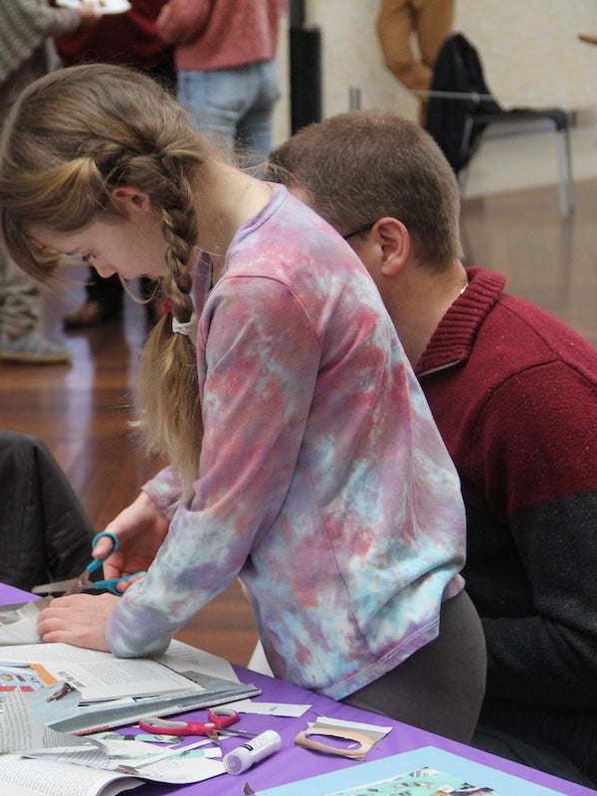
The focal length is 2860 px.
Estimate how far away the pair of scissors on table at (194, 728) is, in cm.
298.2
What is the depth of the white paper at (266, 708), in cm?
302.6
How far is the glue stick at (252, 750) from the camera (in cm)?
291.9
